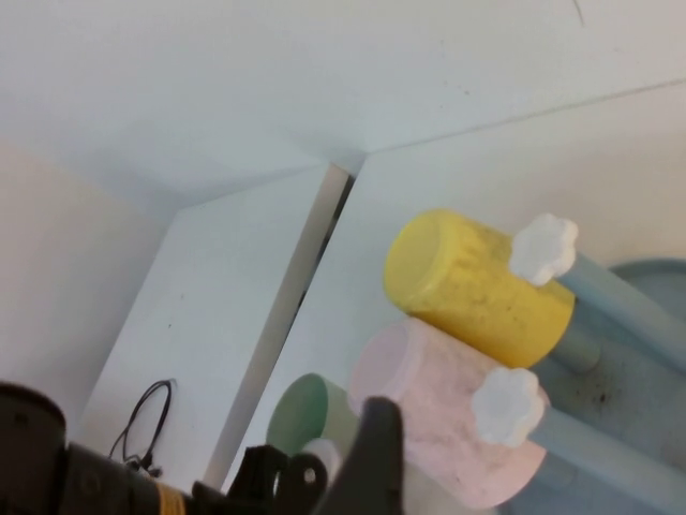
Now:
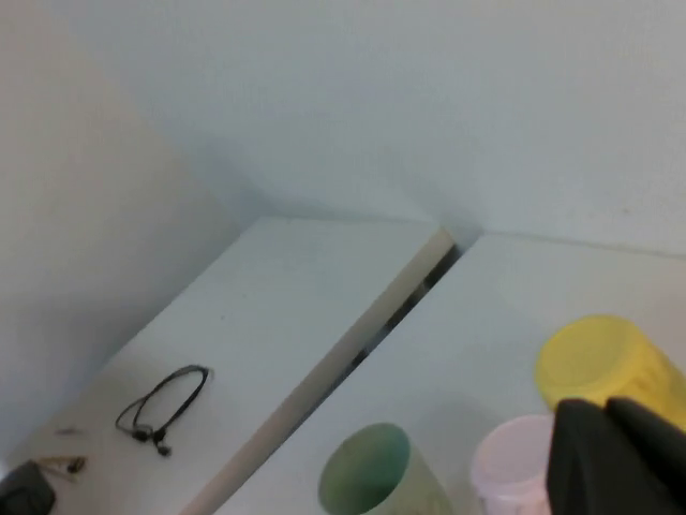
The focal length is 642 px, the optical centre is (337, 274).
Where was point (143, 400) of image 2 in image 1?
[124, 433]
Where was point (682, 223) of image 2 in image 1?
[512, 84]
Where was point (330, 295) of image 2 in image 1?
[254, 268]
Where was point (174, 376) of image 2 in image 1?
[143, 399]
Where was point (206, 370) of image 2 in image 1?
[169, 382]
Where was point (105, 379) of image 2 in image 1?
[87, 425]
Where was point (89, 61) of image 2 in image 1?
out of view
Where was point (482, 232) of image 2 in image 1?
[366, 155]
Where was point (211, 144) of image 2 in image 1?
[96, 165]
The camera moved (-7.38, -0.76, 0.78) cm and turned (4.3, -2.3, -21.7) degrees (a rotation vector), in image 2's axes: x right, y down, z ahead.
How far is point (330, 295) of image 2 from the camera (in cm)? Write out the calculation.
Same point in image 1: (254, 268)
Lens distortion: small
Without the rotation = (254, 268) rotated by (-4.3, 2.3, 21.7) degrees = (279, 290)
Disparity in x = 279 - 330 = -51 px
Pixels from centre = 279 - 337 = -58 px
Depth = (focal length * move right - pixels from centre * move ahead) / disparity = (642 * (-7.38) - (-58) * 0.78) / (-51) = (-4737.96 - (-45.24)) / (-51) = -4692.72 / (-51) = 92.0 cm
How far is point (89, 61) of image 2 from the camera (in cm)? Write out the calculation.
Same point in image 1: out of view, so can't triangulate
Estimated depth ≈ 141.3 cm
